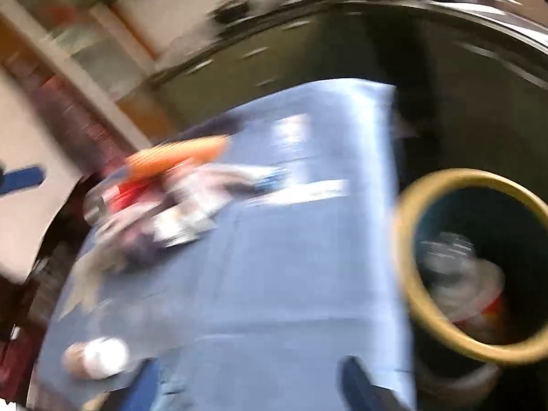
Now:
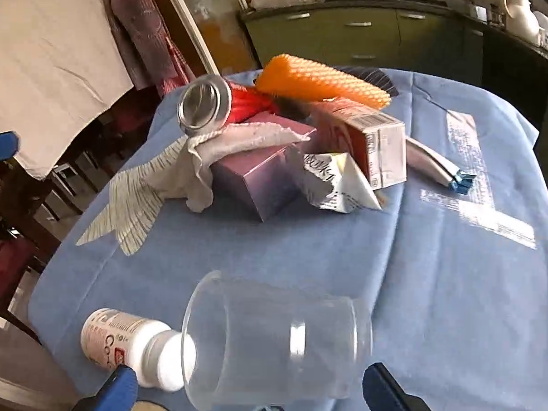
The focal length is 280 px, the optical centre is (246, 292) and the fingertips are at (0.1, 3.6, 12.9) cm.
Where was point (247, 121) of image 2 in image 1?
[131, 203]
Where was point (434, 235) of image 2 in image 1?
[245, 230]
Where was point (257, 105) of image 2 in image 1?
[136, 189]
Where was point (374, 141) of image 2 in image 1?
[187, 190]
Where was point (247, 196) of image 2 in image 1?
[137, 253]
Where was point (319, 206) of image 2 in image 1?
[173, 244]
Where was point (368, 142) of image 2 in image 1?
[189, 190]
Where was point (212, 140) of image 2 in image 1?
[110, 227]
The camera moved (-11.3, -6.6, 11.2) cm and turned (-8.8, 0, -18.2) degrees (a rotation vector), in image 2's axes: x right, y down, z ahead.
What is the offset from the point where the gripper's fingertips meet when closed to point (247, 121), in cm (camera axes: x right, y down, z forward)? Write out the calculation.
In image 1: (131, 203)
Lens distortion: too large to triangulate
Depth ~ 23.3 cm
Right of the camera ~ 0.1 cm
Down from the camera ~ -16.5 cm
Offset = (right, down, depth) - fingertips = (0.1, -16.5, 23.3) - (0.1, 3.6, 12.9) = (0.0, -20.1, 10.4) cm
Would closing now pinch that exact spot? no
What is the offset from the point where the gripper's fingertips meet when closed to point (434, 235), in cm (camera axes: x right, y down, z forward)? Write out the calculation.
In image 1: (245, 230)
Lens distortion: too large to triangulate
Depth ~ 17.7 cm
Right of the camera ~ 14.5 cm
Down from the camera ~ -4.4 cm
Offset = (right, down, depth) - fingertips = (14.5, -4.4, 17.7) - (0.1, 3.6, 12.9) = (14.4, -8.0, 4.8) cm
Would closing now pinch that exact spot? no
